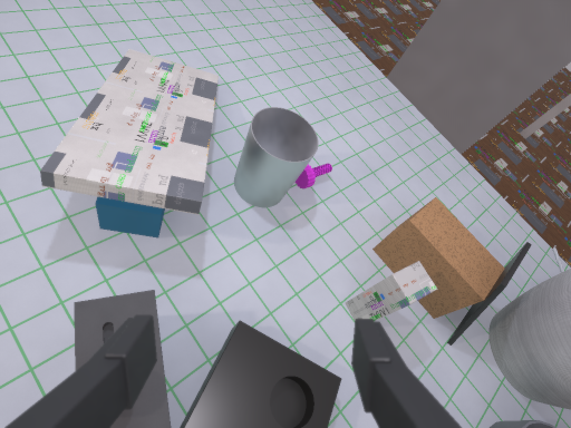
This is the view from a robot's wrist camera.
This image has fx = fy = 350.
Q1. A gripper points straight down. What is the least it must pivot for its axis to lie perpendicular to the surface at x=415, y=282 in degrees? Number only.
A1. 0

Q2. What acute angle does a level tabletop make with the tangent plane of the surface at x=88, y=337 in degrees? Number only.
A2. 0

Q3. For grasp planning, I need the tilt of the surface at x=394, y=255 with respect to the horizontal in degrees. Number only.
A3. 90

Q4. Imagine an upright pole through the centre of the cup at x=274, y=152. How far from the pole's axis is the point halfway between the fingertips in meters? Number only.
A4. 0.22

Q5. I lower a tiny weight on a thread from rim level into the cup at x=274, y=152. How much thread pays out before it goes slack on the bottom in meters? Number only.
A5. 0.09

